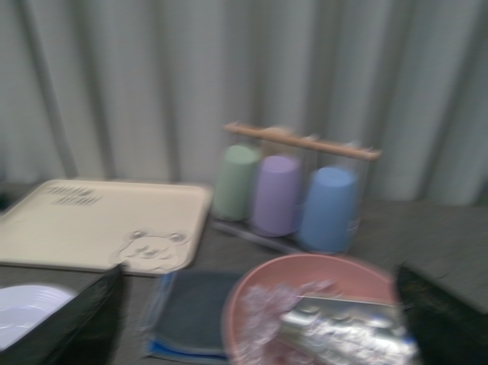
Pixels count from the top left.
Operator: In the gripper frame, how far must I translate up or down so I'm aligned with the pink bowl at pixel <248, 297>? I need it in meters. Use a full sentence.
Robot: The gripper's vertical error to the pink bowl at pixel <248, 297>, expressed in its own frame, is 0.20 m down.
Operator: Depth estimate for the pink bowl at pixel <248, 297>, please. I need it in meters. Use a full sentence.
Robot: Looking through the camera, the pink bowl at pixel <248, 297> is about 0.35 m away.
